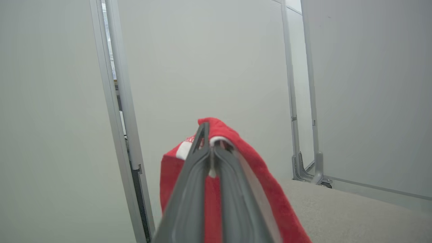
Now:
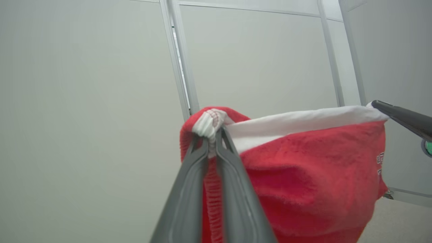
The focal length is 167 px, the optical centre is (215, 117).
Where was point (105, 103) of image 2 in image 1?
out of view
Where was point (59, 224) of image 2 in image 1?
out of view
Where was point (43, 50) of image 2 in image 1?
out of view
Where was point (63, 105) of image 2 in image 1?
out of view
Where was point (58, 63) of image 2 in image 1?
out of view
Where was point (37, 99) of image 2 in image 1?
out of view
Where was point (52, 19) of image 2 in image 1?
out of view
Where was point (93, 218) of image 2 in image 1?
out of view
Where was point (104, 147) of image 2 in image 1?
out of view
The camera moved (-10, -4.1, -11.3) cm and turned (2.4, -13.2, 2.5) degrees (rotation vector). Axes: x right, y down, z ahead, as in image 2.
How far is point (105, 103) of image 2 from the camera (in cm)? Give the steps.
Same point in image 1: out of view, so can't triangulate
Depth ≈ 56.8 cm
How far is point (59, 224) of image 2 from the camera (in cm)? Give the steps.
Same point in image 1: out of view, so can't triangulate
Depth ≈ 48.5 cm
